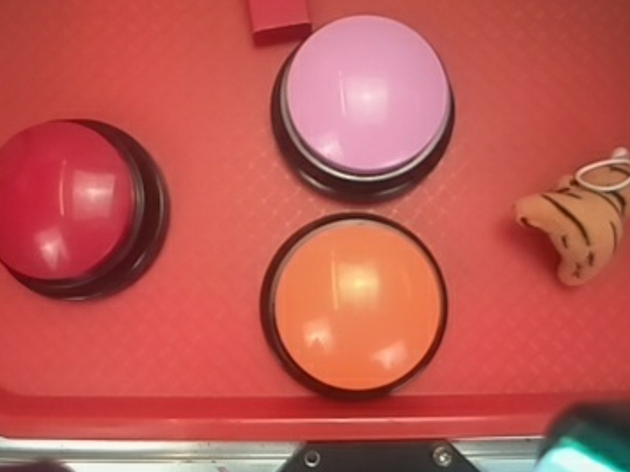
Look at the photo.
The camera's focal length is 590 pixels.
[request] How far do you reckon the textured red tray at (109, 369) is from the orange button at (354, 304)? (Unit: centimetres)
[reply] About 12.5 centimetres.
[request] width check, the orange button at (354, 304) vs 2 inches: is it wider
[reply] yes
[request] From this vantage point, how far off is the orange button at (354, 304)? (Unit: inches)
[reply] Around 9.8 inches.
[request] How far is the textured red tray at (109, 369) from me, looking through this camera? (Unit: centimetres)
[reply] That's 28.0 centimetres.
